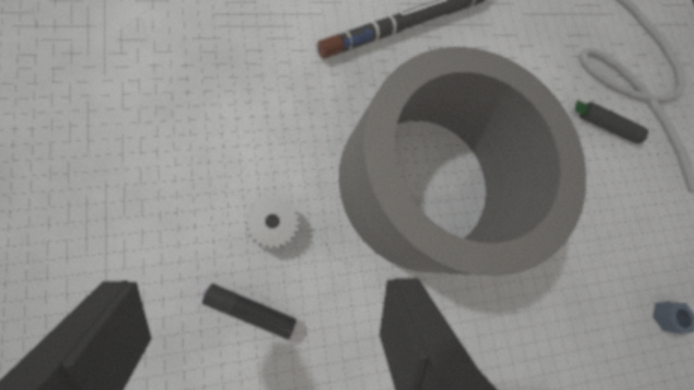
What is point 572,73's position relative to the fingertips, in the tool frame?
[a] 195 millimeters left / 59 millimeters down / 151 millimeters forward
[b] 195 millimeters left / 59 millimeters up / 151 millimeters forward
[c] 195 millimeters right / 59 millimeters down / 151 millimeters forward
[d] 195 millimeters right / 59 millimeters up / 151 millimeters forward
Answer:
d
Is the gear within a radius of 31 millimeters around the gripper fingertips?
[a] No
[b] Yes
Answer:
a
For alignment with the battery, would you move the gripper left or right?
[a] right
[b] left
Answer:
b
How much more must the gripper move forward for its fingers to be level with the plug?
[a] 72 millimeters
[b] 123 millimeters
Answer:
b
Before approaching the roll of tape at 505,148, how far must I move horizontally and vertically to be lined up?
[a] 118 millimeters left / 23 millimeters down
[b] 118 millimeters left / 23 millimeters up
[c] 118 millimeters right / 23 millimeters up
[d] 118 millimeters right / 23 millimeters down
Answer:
c
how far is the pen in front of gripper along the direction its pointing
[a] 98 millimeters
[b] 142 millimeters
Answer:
b
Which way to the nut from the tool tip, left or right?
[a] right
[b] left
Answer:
a
